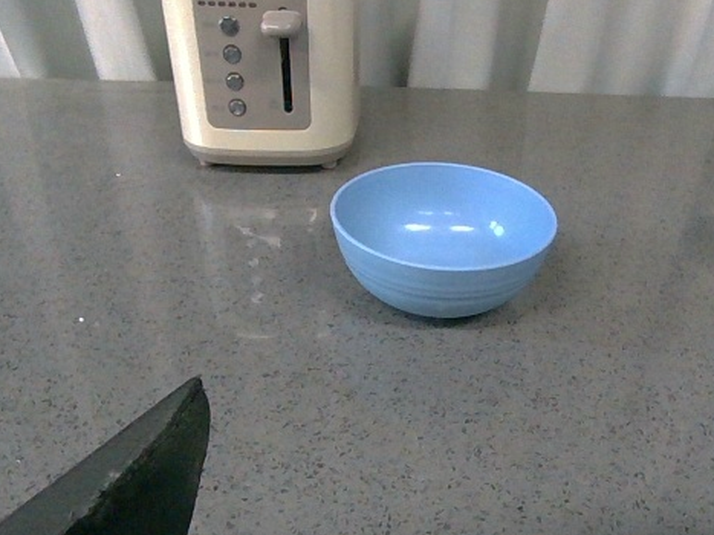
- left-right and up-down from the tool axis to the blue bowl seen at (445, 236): right: 2.3cm, down: 12.0cm
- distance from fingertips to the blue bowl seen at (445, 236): 32.5cm
